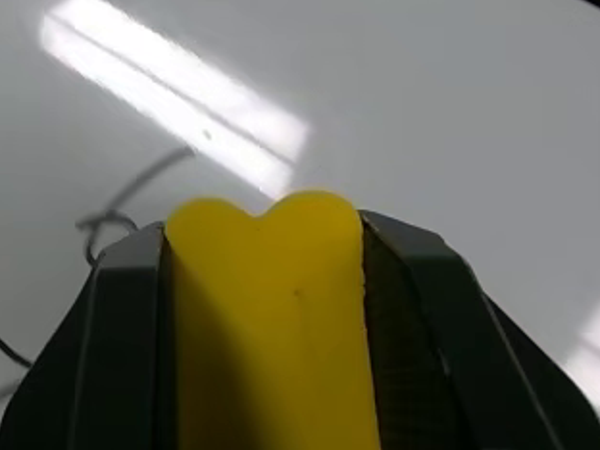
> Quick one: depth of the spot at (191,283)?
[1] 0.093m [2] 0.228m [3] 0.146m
1
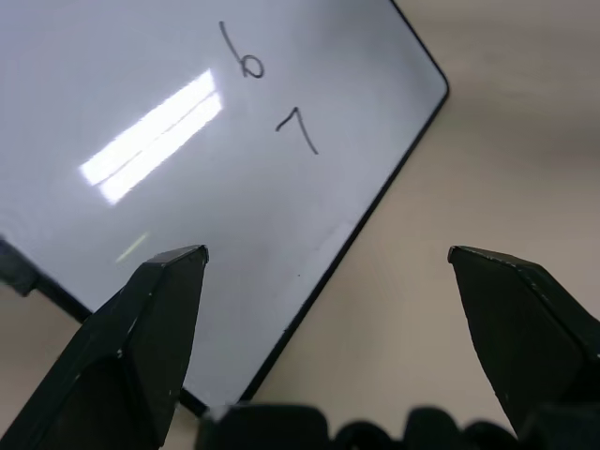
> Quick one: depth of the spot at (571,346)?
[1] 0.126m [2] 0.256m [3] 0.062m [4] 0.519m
3
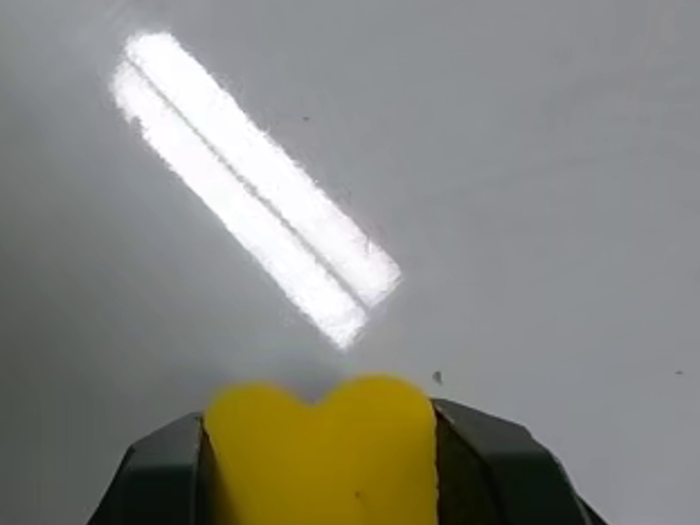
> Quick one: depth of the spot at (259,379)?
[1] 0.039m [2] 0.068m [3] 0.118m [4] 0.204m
3
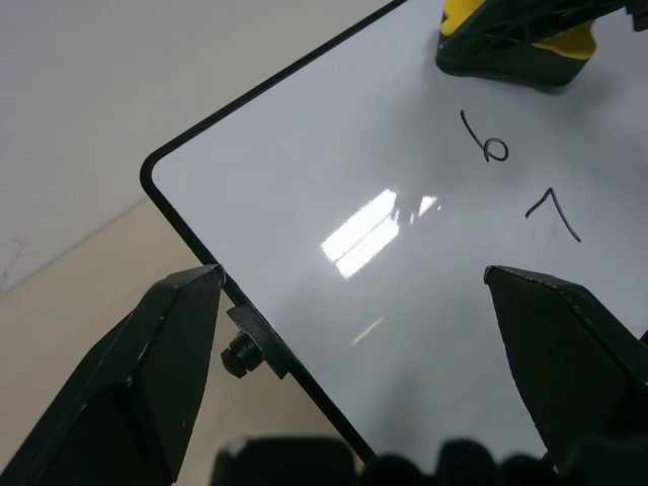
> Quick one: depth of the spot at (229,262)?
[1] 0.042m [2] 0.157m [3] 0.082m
2
